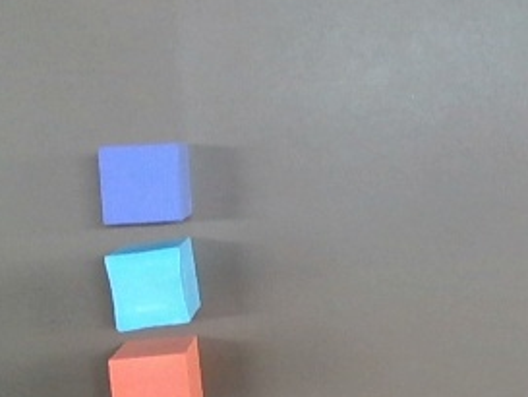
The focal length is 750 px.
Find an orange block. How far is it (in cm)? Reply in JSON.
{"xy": [153, 372], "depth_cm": 59.6}
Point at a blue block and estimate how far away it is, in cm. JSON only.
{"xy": [146, 179], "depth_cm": 57.7}
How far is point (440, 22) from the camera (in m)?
0.634
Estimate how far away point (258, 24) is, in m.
0.625
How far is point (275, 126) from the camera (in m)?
0.636
